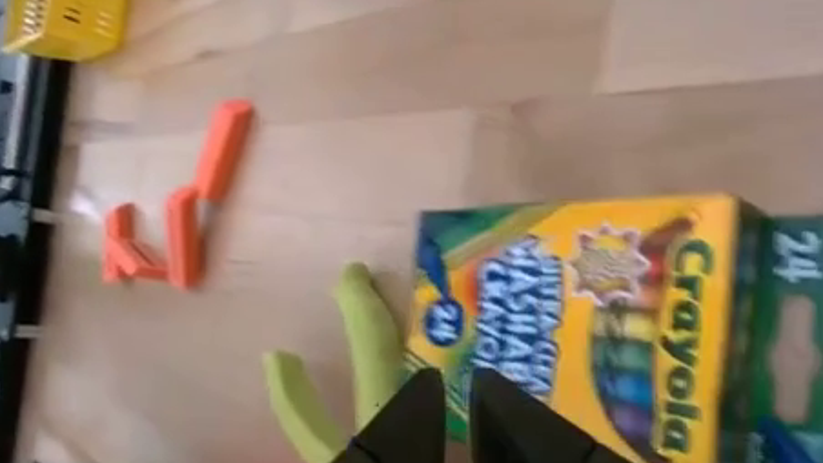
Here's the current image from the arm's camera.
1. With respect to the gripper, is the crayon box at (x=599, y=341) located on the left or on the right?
right
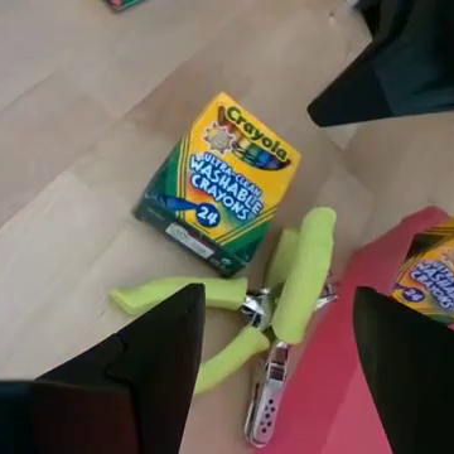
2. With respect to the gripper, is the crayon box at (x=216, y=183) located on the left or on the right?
left
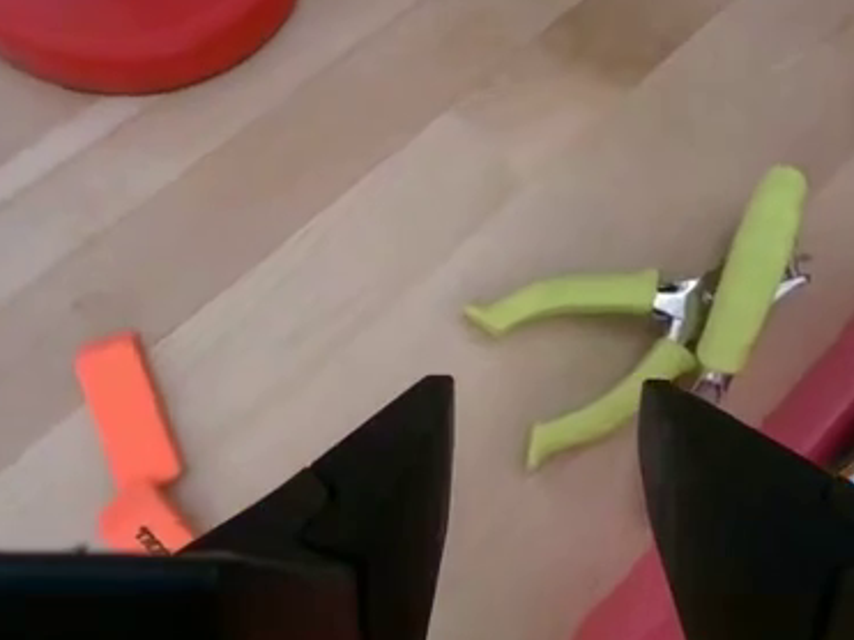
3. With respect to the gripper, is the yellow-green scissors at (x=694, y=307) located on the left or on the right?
right
